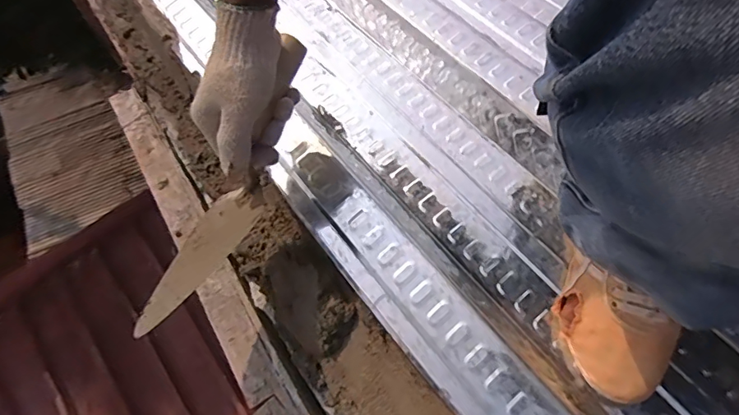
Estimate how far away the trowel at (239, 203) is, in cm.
48.4
